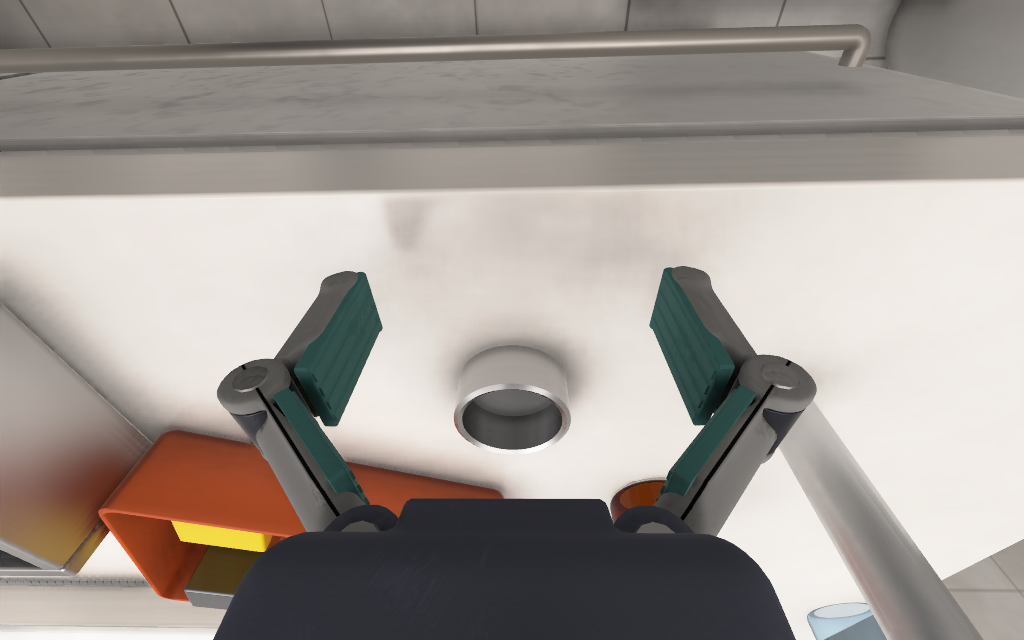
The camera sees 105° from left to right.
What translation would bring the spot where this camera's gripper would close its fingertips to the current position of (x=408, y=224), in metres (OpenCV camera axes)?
(-0.040, -0.029, 0.013)

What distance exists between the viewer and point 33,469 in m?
0.188

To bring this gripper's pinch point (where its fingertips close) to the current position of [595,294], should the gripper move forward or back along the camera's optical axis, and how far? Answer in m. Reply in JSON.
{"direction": "forward", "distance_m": 0.033}

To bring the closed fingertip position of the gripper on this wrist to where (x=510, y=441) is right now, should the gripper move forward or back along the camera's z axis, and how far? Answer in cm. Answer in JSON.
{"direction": "forward", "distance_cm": 7.2}

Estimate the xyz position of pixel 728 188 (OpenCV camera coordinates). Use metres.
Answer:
(0.076, -0.046, 0.139)

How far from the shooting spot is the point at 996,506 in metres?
0.285

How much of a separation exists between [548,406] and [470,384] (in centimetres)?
5.4

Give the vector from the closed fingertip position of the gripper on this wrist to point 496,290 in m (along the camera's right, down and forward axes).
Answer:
(-0.007, -0.005, 0.033)

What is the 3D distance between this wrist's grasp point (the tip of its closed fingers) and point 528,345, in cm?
5.7

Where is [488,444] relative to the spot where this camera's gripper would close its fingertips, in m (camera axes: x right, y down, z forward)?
(-0.013, 0.072, 0.067)

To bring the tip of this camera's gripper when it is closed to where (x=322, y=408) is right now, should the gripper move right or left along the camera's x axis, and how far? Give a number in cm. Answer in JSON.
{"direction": "left", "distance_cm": 5.2}

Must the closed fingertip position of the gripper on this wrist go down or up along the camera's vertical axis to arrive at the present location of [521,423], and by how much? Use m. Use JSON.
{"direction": "down", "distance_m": 0.065}

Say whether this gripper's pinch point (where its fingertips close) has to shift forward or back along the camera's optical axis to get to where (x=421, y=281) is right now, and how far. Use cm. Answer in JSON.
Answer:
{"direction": "forward", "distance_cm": 3.0}

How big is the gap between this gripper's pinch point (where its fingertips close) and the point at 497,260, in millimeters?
29

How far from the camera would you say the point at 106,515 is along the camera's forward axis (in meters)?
0.205

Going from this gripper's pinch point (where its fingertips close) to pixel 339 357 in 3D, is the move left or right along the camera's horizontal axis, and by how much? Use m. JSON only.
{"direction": "left", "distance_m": 0.049}

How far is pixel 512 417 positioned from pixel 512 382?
0.182 feet

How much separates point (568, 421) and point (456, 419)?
2.09 inches

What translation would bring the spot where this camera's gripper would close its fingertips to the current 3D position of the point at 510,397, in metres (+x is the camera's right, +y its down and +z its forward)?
(-0.001, 0.049, 0.074)

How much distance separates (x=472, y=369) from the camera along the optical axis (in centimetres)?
18.8
